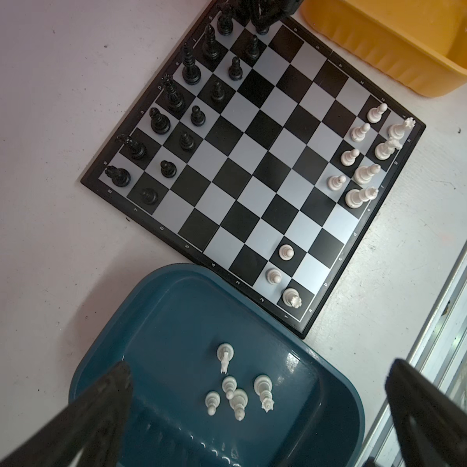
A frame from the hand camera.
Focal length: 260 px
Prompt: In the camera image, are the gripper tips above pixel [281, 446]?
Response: yes

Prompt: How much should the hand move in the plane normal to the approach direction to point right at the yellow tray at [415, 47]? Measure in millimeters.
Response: right by 168 and up by 124

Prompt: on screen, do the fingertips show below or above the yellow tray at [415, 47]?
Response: below

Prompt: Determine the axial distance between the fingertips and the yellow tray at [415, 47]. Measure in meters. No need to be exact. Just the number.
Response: 0.26

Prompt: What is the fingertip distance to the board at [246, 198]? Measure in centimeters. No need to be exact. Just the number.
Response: 21

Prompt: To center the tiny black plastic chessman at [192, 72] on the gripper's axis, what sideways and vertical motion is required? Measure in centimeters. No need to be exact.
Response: left by 7 and up by 10

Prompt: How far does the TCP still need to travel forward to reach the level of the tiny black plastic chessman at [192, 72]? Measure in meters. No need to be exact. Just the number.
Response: 0.26

